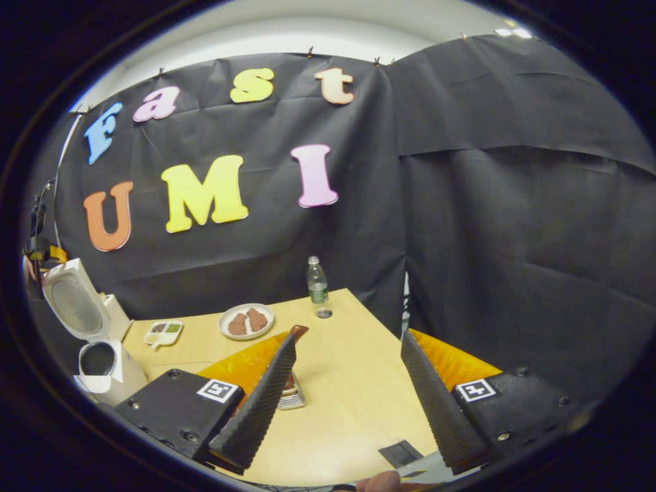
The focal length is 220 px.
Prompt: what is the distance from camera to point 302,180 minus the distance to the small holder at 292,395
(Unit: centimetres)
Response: Approximately 56.5 centimetres.

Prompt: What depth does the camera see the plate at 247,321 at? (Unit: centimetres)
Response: Depth: 67.2 centimetres.

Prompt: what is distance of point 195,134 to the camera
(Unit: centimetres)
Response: The depth is 69.6 centimetres.

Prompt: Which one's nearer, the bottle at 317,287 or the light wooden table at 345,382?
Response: Closer: the light wooden table

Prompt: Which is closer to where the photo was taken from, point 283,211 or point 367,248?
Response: Point 283,211 is in front.

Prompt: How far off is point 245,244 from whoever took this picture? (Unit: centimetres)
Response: The camera is 84.2 centimetres from point 245,244.

